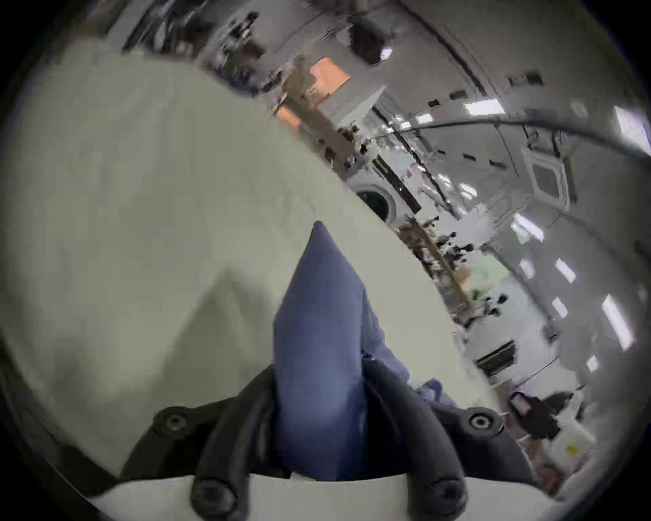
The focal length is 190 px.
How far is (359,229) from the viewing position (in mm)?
566

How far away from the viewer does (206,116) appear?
0.890 ft

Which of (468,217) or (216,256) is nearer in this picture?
(216,256)

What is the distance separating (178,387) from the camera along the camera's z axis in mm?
79

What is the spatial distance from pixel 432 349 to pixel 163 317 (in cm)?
55.3

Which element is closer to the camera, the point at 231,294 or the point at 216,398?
the point at 216,398

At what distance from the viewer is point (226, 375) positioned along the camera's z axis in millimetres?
108

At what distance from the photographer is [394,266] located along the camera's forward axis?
61.4 centimetres

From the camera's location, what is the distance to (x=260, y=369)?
12.9cm

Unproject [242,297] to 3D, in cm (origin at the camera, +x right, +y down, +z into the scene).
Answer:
(-7.3, 3.2, 15.6)

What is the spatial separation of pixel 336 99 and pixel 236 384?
6.619m

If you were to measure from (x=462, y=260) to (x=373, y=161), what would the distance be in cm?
383.7

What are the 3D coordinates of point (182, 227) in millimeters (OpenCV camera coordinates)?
(-129, -31, 142)

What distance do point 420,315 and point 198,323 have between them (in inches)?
22.01

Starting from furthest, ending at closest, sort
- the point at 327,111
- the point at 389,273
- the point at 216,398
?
the point at 327,111
the point at 389,273
the point at 216,398

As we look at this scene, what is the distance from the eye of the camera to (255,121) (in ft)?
1.603

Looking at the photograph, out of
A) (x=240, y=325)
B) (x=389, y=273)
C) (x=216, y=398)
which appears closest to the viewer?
(x=216, y=398)

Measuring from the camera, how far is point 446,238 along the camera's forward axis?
192.82 inches

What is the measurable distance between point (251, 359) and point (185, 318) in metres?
0.058

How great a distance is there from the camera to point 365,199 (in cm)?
147.1

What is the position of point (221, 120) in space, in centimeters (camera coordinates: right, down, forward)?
(-23.0, -30.9, 30.9)

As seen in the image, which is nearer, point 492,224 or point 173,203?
point 173,203

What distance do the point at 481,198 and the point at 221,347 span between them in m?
8.069
